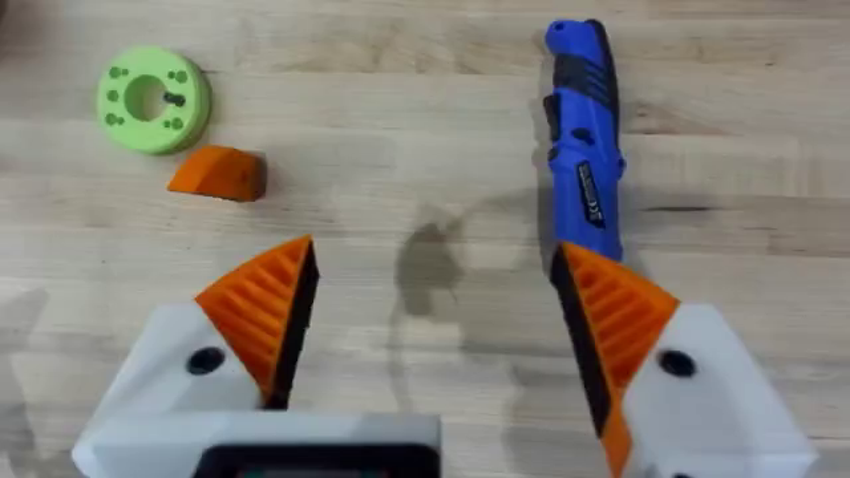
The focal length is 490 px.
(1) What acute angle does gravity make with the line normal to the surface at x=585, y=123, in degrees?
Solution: 10
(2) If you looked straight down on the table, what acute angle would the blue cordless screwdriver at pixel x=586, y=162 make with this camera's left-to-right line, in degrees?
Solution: 88
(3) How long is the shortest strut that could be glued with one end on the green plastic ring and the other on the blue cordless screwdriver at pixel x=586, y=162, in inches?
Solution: 11
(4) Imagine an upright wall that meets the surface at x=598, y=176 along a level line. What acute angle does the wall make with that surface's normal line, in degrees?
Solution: 17
